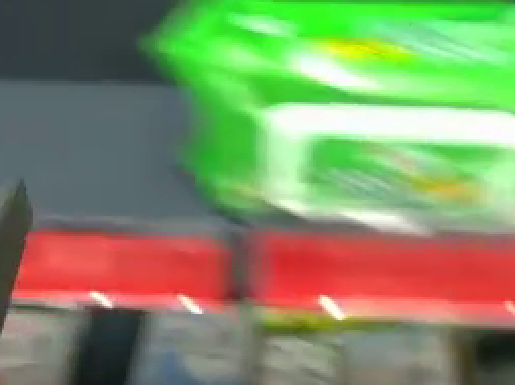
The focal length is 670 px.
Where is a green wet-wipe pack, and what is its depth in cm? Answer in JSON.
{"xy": [397, 113], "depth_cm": 27.4}
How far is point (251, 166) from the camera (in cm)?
31.1
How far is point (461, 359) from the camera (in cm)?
68.8
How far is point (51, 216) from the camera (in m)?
0.363
